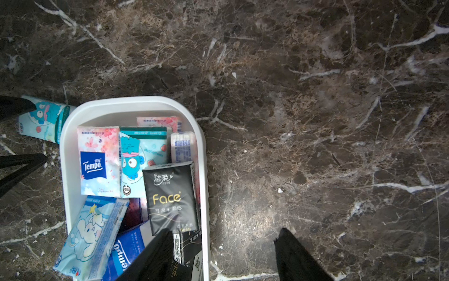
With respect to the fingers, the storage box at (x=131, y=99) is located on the left.
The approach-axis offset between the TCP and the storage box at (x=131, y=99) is 0.101 m.
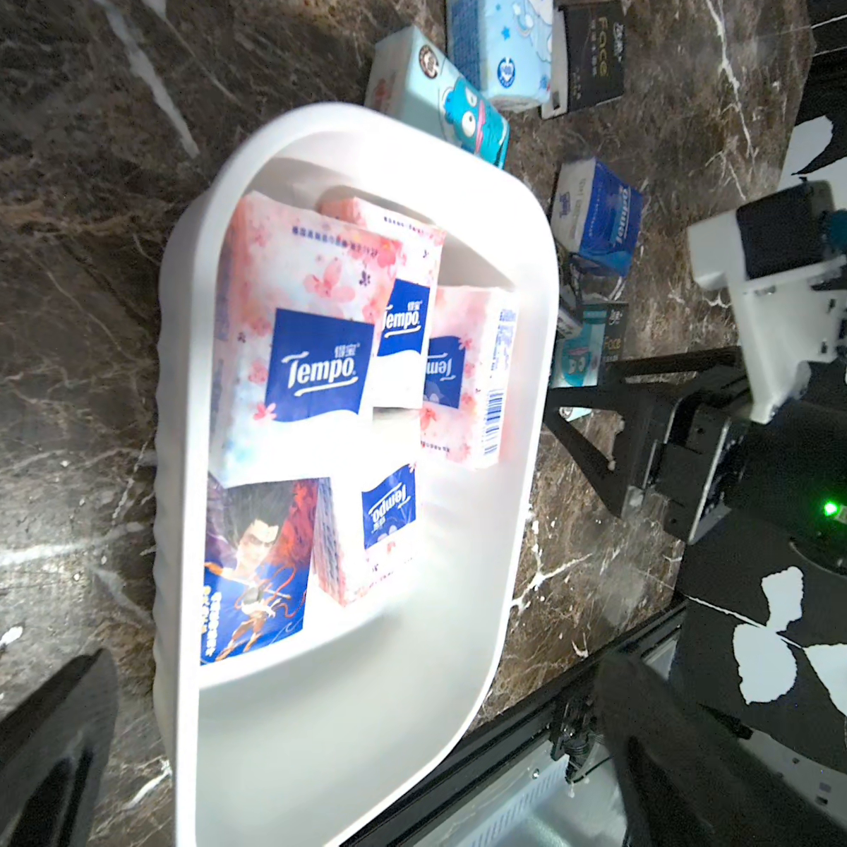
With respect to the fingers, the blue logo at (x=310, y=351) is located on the left.
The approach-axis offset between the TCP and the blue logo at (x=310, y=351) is 0.065 m.
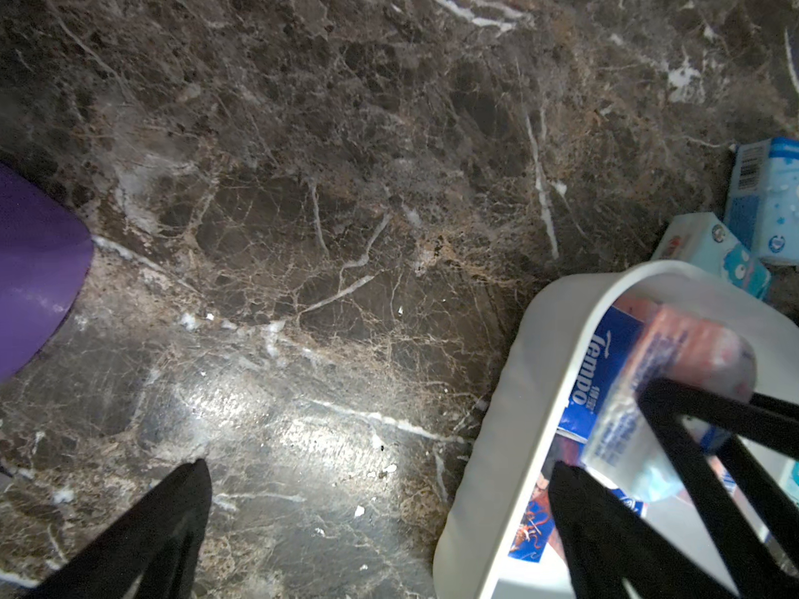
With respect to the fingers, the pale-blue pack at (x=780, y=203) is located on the right.
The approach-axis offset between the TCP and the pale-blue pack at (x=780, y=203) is 0.152 m.
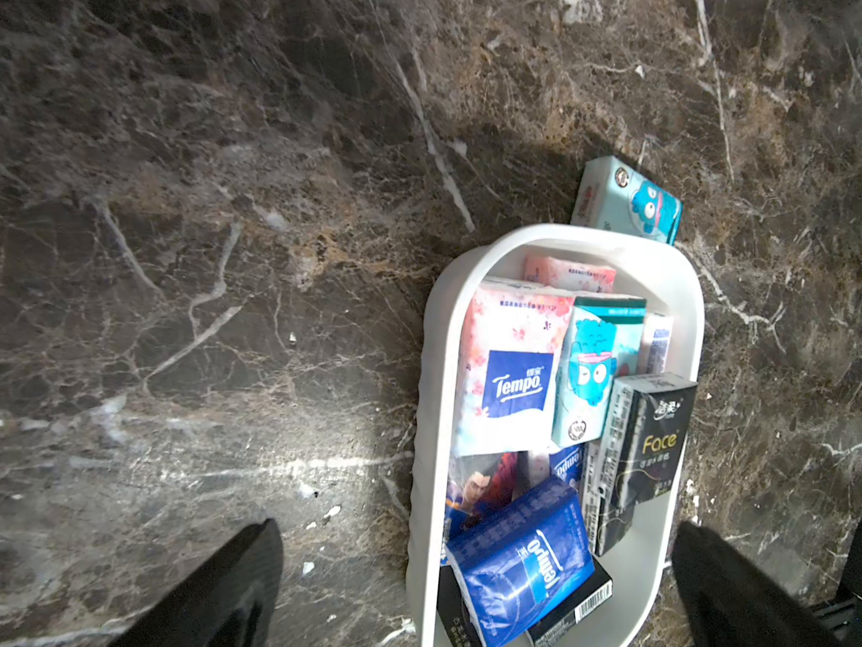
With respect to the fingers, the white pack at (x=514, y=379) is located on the right.
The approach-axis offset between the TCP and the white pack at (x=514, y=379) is 0.082 m.
